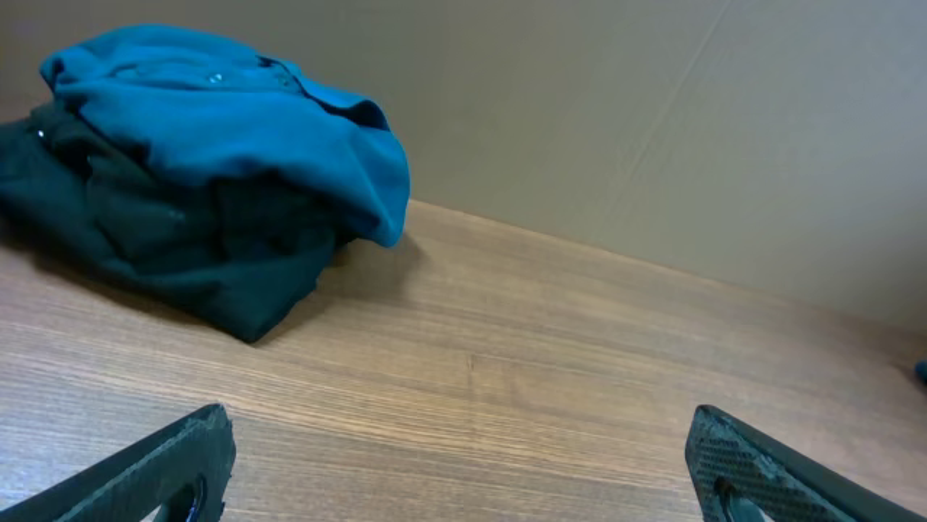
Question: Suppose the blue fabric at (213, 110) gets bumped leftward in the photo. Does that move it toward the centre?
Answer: No

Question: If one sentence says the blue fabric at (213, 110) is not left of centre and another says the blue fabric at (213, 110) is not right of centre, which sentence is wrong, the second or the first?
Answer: The first

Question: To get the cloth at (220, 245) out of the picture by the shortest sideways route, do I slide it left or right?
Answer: Left

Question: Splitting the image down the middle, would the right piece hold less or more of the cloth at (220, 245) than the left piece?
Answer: Less

